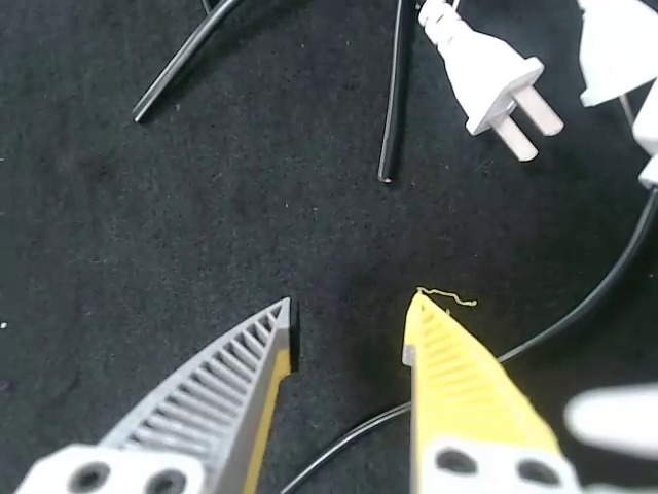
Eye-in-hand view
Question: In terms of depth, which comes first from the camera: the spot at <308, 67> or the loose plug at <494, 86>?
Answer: The loose plug at <494, 86>

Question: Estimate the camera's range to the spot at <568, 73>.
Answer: 0.13 metres

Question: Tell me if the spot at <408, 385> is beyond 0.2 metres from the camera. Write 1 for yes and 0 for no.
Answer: 0

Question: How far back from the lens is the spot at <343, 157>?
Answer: 0.15 metres

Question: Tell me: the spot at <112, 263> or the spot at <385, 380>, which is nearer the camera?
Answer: The spot at <385, 380>

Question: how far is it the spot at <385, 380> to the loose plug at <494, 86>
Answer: 0.09 metres

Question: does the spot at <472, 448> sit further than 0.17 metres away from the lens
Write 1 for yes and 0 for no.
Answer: 0

